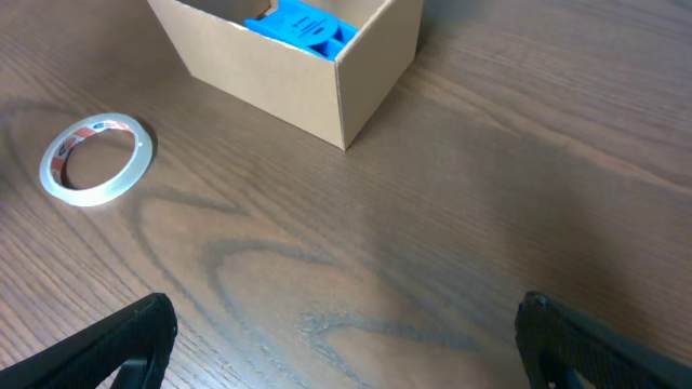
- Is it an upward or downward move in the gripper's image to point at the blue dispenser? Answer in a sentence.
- Move up in the image.
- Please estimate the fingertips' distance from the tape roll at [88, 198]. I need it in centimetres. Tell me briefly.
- Close to 30.0 cm.
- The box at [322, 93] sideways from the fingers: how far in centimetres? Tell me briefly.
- From here, 1.6 cm to the left.
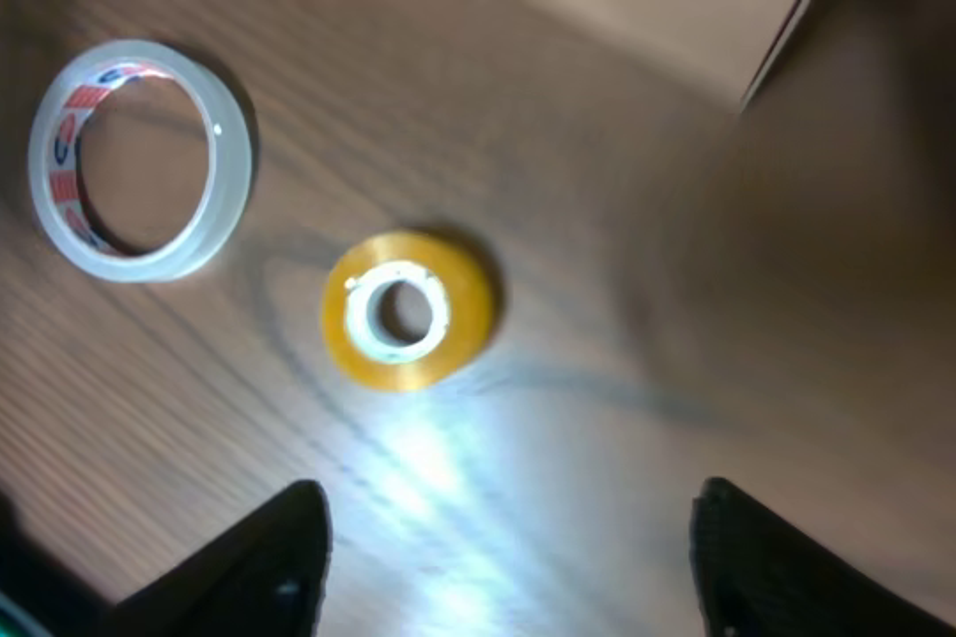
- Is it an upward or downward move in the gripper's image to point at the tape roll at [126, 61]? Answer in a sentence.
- Move up in the image.
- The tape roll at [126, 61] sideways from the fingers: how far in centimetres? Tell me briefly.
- From here, 15.1 cm to the left.
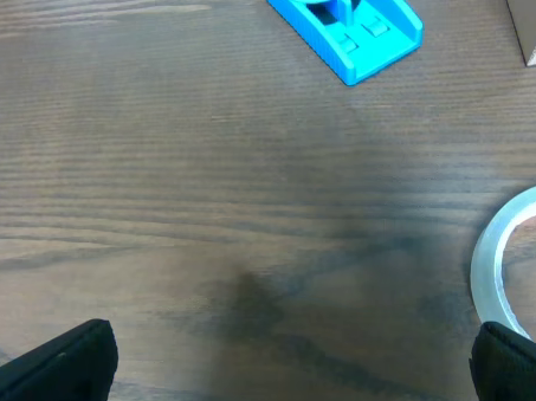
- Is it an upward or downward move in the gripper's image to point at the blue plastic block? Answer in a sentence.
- Move up in the image.
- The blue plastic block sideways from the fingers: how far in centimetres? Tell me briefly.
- From here, 4.3 cm to the right.
